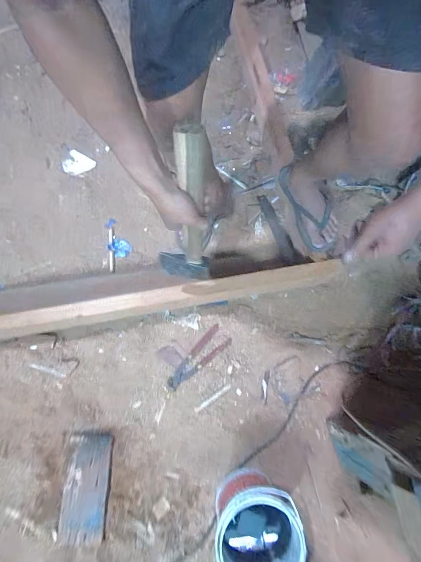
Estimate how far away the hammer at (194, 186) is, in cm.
57.6
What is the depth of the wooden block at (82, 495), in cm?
81.4
